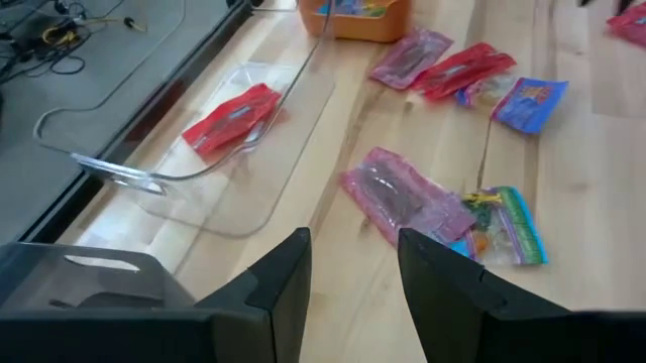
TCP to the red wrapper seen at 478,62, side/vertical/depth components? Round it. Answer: right 6 inches, up 2 inches and forward 12 inches
